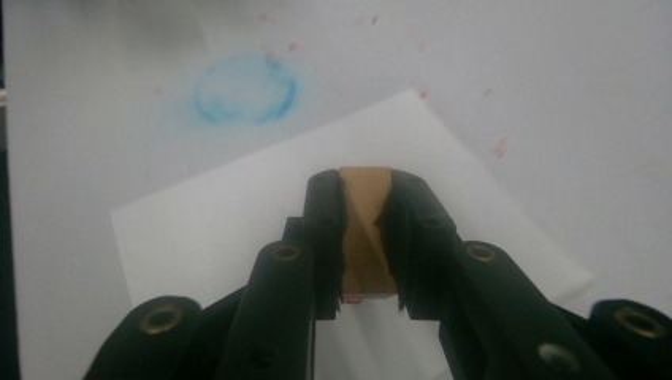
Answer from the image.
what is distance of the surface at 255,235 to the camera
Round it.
13 cm.
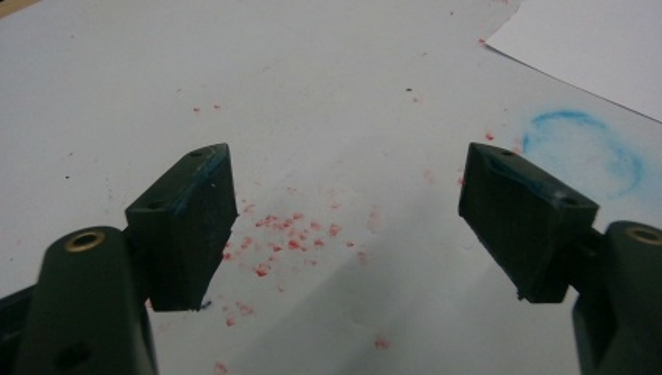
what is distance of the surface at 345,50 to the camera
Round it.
20 cm.
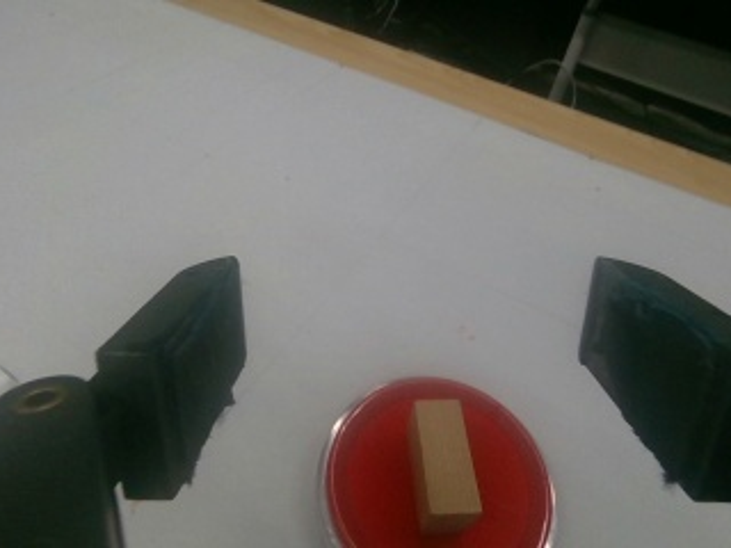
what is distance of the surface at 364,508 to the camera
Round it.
16 cm.
